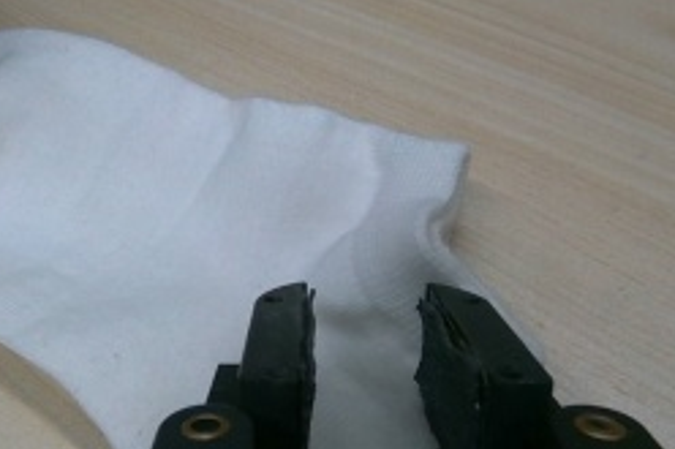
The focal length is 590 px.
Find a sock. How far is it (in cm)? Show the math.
Position in the image: (96, 200)
Edges: (76, 398), (326, 110)
Span in pixels = √((326 - 76)² + (398 - 110)²) = 381 px
Physical span ≈ 8.3 cm
Depth = focal length · physical span / span in pixels = 590 · 8.3 / 381 = 12.9 cm
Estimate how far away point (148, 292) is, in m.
0.122
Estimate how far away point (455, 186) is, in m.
0.120
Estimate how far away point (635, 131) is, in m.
0.140
